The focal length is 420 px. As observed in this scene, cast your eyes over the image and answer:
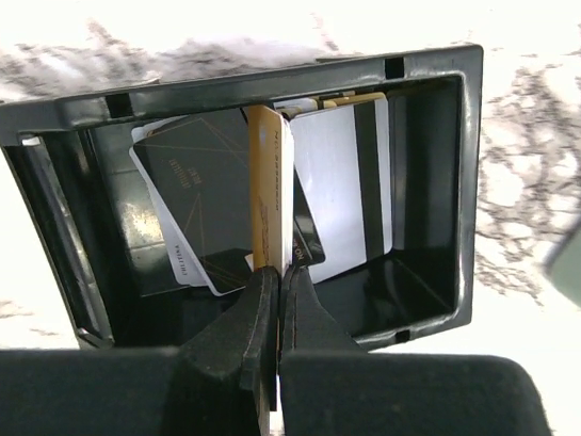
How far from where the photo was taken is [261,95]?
13.8 cm

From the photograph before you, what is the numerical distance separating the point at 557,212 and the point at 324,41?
0.196 m

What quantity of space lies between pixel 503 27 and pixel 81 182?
227 mm

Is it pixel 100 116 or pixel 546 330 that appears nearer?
pixel 100 116

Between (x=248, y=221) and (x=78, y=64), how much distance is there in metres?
0.103

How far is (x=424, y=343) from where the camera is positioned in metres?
0.289

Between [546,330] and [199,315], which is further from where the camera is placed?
[546,330]

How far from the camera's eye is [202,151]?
0.623 ft

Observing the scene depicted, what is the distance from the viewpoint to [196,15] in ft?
0.632

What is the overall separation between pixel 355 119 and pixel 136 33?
0.107 metres

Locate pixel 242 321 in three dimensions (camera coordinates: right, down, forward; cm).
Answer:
(-1.1, 2.3, 9.4)

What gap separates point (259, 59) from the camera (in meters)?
0.204

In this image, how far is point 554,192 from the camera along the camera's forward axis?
269 mm

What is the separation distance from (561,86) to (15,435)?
11.65 inches

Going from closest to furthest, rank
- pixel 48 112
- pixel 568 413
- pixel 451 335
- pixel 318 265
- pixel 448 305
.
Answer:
pixel 48 112 → pixel 448 305 → pixel 318 265 → pixel 451 335 → pixel 568 413

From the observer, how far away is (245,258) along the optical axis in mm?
201

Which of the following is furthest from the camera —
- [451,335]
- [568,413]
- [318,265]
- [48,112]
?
[568,413]

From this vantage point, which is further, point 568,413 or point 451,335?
point 568,413

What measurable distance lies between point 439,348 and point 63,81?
280 mm

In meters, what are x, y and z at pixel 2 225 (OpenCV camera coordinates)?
(-0.140, 0.004, 0.205)

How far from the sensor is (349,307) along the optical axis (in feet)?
0.631

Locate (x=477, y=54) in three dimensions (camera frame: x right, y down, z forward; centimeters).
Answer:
(6.7, -5.8, 14.7)

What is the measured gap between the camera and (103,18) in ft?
0.609
